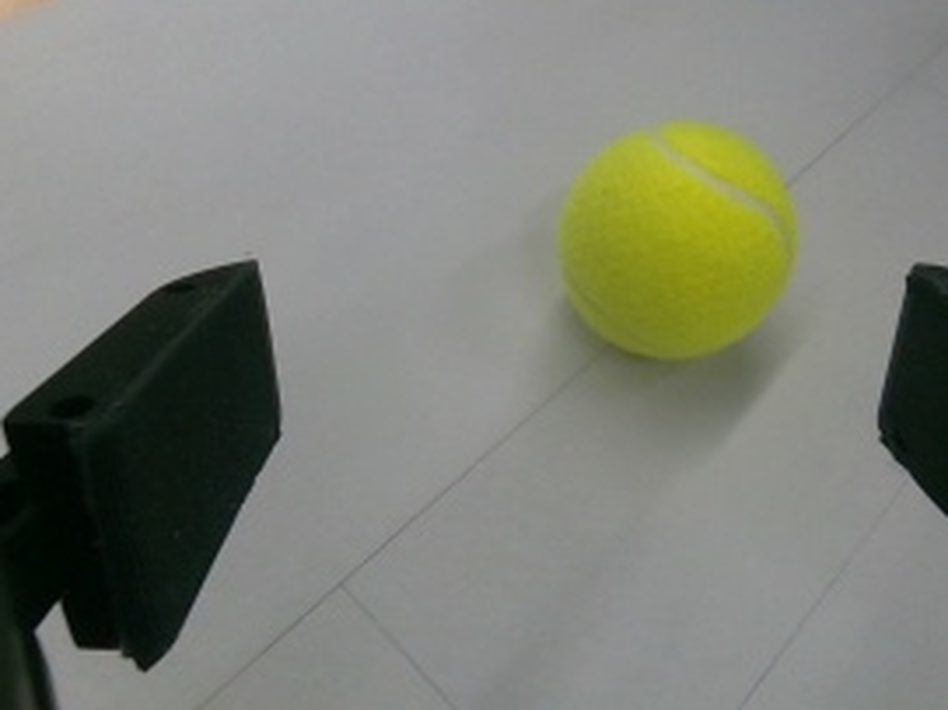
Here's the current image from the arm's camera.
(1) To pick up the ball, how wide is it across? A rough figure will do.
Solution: approximately 6cm
